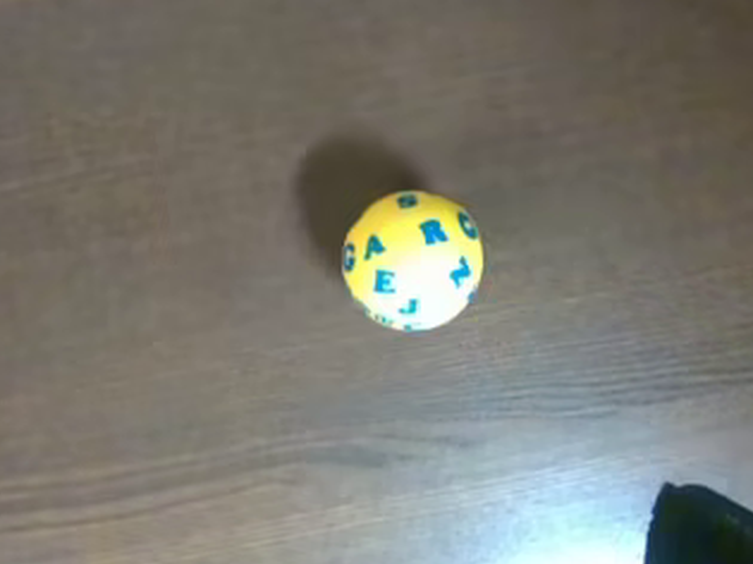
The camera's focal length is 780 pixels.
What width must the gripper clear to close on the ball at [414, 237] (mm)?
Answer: 63 millimeters
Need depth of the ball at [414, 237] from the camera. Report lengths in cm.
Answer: 34.3 centimeters
